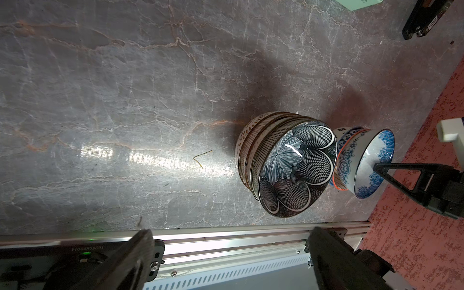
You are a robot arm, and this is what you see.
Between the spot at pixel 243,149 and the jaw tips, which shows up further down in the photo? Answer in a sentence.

The jaw tips are further down in the photo.

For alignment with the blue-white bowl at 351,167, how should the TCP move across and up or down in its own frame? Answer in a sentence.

Go 7.7 in to the right and 2.4 in down.

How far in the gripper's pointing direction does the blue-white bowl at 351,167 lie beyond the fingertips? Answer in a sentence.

That'd be 6.1 in.

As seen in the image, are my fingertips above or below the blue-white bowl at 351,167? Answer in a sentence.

In the image, the fingertips are below the blue-white bowl at 351,167.

